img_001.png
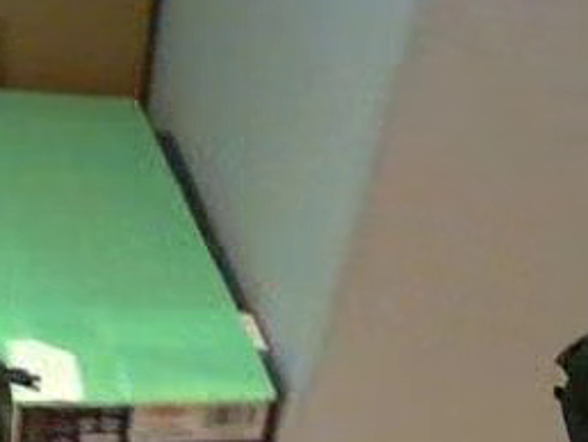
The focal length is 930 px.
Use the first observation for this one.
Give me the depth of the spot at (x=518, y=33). About 0.388 meters.
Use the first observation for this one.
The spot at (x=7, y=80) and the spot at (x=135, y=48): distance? About 0.121 meters.
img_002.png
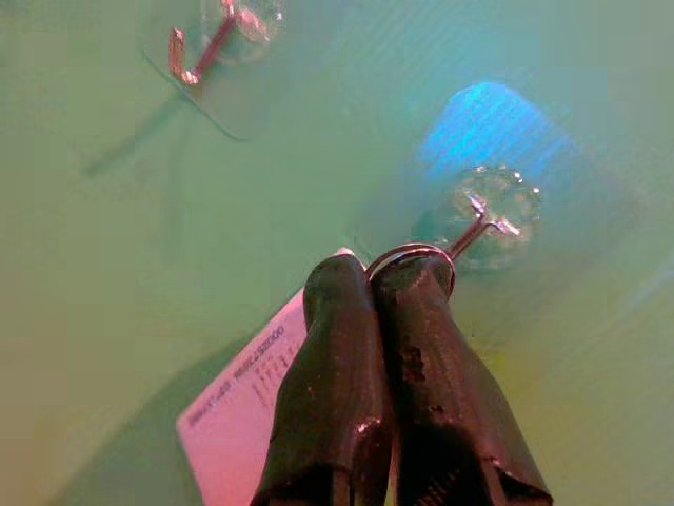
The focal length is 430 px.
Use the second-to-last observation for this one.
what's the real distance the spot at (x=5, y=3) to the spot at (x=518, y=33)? About 0.566 meters.
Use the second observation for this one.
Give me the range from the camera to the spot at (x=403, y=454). About 0.060 meters.
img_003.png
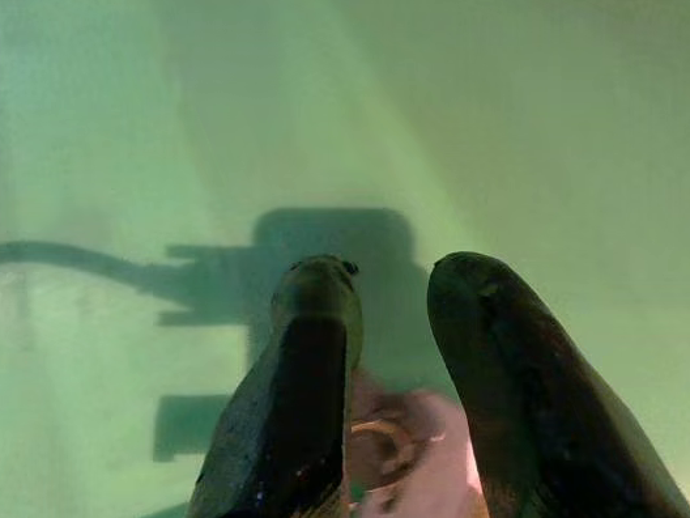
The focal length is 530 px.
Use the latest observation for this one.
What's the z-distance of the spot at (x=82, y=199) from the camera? About 0.144 meters.
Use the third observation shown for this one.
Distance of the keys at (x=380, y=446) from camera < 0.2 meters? Yep.
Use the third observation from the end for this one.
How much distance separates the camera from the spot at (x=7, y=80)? About 0.850 meters.
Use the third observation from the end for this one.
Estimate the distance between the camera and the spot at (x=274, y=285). About 0.521 meters.
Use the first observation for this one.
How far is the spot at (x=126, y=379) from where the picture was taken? About 0.474 meters.
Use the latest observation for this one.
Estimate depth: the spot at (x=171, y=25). About 0.172 meters.
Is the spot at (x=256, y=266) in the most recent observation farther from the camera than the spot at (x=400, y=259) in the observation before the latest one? Yep.
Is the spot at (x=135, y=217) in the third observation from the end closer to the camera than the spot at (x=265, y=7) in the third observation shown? Nope.
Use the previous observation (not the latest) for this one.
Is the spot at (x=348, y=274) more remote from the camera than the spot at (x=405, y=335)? Yep.
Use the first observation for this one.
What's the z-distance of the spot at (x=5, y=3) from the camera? About 0.821 meters.
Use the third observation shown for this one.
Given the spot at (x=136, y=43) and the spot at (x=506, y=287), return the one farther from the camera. The spot at (x=136, y=43).
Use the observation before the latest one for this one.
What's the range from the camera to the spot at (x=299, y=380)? About 0.061 meters.
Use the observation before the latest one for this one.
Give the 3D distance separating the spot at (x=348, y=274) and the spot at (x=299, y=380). About 0.036 meters.
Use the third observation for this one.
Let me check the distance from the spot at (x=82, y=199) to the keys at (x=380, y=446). About 0.101 meters.
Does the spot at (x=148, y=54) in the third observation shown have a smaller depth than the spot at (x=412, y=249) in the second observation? Nope.
